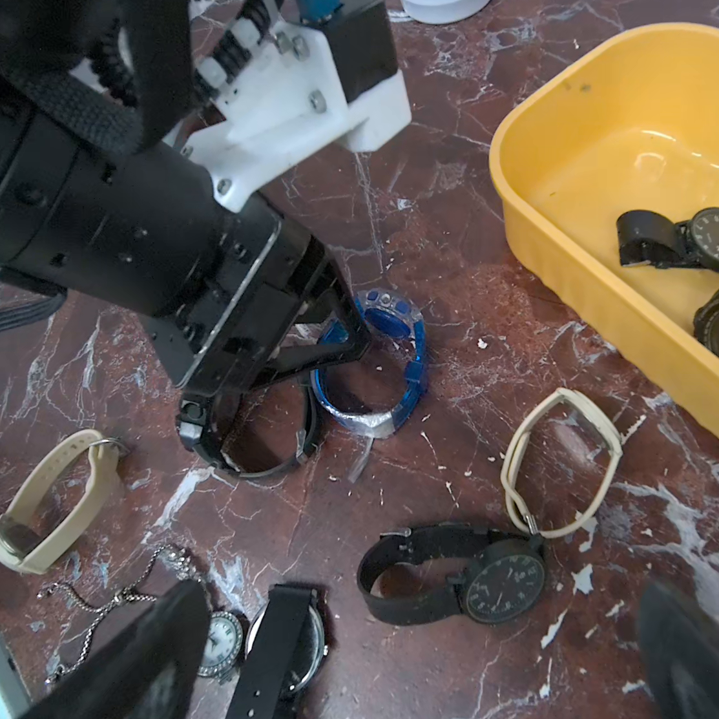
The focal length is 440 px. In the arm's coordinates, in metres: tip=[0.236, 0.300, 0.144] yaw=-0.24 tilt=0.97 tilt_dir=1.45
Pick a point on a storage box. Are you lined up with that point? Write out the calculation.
Storage box: pixel (651, 81)
Going straight down, the gripper lands at: (462, 602)
Gap right in the image ≈ 0.136 m
Gap up in the image ≈ 0.280 m
Image right, in the arm's axes = (cos(yaw), sin(yaw)) = (cos(-0.24), sin(-0.24)) = (0.971, -0.238)
Image up, in the arm's axes = (-sin(yaw), cos(yaw)) = (0.238, 0.971)
Move = gap right * image right + gap up * image up = 0.136 * (0.971, -0.238) + 0.280 * (0.238, 0.971) = (0.199, 0.240) m
New position = tip + move = (0.236, 0.300) + (0.199, 0.240) = (0.435, 0.540) m
Distance to move = sqrt(0.199^2 + 0.240^2) = 0.312 m
Lined up (within 0.02 m)? 0.312 >= 0.02, so no
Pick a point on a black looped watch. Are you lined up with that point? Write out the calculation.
Black looped watch: pixel (248, 443)
Going straight down, the gripper lands at: (462, 602)
Gap right in the image ≈ -0.128 m
Gap up in the image ≈ 0.078 m
Image right, in the arm's axes = (cos(yaw), sin(yaw)) = (cos(-0.24), sin(-0.24)) = (0.971, -0.238)
Image up, in the arm's axes = (-sin(yaw), cos(yaw)) = (0.238, 0.971)
Move = gap right * image right + gap up * image up = -0.128 * (0.971, -0.238) + 0.078 * (0.238, 0.971) = (-0.106, 0.106) m
New position = tip + move = (0.236, 0.300) + (-0.106, 0.106) = (0.130, 0.406) m
Distance to move = sqrt((-0.106)^2 + 0.106^2) = 0.150 m
Lined up (within 0.02 m)? 0.150 >= 0.02, so no
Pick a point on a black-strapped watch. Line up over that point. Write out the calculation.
Black-strapped watch: pixel (289, 638)
Going straight down, the gripper lands at: (462, 602)
Gap right in the image ≈ -0.081 m
Gap up in the image ≈ -0.015 m
Image right, in the arm's axes = (cos(yaw), sin(yaw)) = (cos(-0.24), sin(-0.24)) = (0.971, -0.238)
Image up, in the arm's axes = (-sin(yaw), cos(yaw)) = (0.238, 0.971)
Move = gap right * image right + gap up * image up = -0.081 * (0.971, -0.238) + (-0.015) * (0.238, 0.971) = (-0.082, 0.005) m
New position = tip + move = (0.236, 0.300) + (-0.082, 0.005) = (0.154, 0.305) m
Distance to move = sqrt((-0.082)^2 + 0.005^2) = 0.082 m
Lined up already (within 0.02 m)? 0.082 >= 0.02, so no
